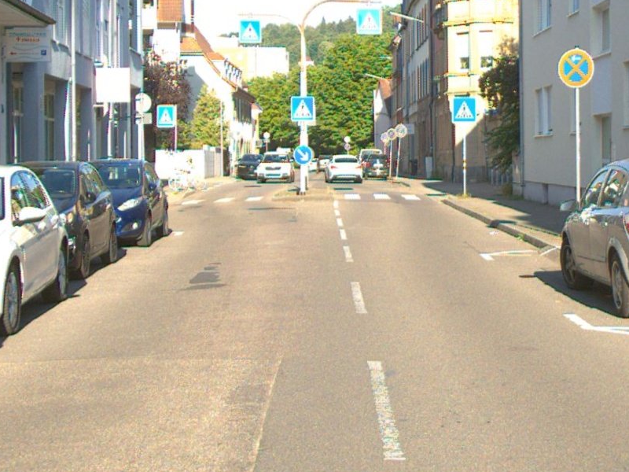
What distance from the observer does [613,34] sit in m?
26.3

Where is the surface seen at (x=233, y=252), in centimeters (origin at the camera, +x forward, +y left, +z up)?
(2082, 129, -25)

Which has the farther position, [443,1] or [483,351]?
[443,1]

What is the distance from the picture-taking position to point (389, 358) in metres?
9.71

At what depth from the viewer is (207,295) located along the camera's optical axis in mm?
14187

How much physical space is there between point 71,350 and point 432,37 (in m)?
65.1

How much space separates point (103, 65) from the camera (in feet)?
129

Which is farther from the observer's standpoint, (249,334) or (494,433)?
(249,334)

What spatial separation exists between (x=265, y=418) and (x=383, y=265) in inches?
409

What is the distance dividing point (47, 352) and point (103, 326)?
148cm

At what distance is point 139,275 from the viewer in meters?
17.4

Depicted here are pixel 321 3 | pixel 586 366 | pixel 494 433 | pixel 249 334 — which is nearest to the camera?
pixel 494 433

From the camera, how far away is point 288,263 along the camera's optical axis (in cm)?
1803

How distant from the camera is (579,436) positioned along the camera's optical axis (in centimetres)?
709

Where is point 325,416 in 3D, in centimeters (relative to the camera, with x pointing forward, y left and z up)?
(748, -7, -100)

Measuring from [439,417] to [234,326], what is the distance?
14.2 ft

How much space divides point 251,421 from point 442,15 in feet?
183

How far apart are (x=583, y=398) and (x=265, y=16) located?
4029cm

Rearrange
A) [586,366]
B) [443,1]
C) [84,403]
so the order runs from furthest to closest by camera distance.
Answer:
1. [443,1]
2. [586,366]
3. [84,403]

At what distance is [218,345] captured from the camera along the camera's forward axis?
1037cm

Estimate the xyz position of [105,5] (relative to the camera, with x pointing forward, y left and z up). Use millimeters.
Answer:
(42135, 6854, 7241)

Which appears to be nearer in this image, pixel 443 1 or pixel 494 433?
pixel 494 433

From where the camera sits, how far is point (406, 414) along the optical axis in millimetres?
7620
